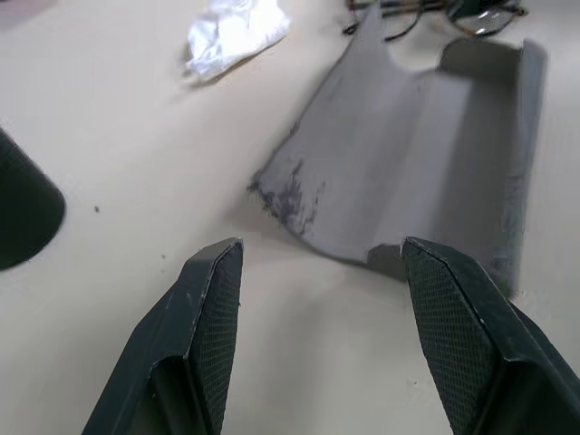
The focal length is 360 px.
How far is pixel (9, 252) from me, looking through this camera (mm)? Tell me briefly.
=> The depth of pixel (9, 252) is 188 mm.
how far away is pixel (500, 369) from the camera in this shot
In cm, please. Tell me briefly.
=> The distance from the camera to pixel (500, 369) is 5.9 cm.
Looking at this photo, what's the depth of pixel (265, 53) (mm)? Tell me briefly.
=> Relative to the camera, pixel (265, 53) sits at a depth of 270 mm.
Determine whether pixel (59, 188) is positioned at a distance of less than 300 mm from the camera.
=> yes
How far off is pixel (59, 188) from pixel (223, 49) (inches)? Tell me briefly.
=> The estimated distance from pixel (59, 188) to pixel (223, 49) is 5.9 in.
